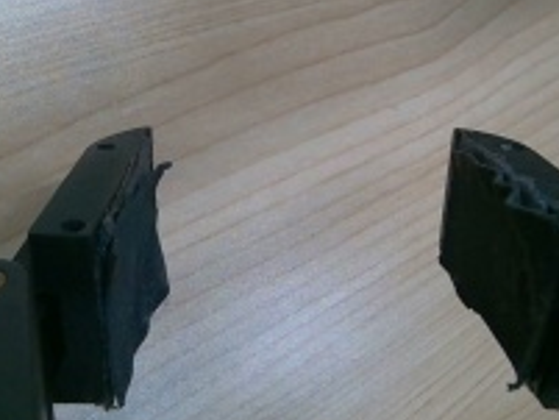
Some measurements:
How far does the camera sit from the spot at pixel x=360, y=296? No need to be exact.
16 cm

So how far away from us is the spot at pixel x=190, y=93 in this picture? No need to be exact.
13 cm

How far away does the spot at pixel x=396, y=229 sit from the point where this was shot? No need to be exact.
17 cm

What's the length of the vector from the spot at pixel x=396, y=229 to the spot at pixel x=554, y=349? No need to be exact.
9 cm

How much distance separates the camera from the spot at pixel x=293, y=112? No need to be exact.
14 cm

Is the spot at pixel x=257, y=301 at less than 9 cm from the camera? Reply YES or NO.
NO

